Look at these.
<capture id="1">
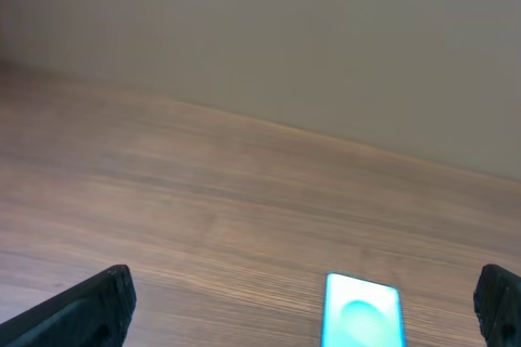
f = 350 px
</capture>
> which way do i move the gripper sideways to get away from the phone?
Left.
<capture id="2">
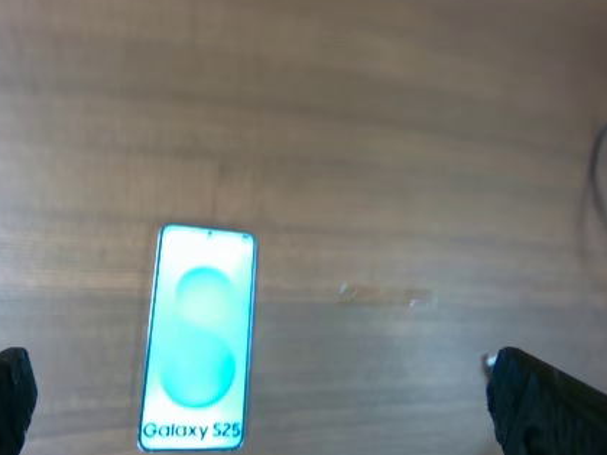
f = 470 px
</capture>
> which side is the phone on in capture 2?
Left.
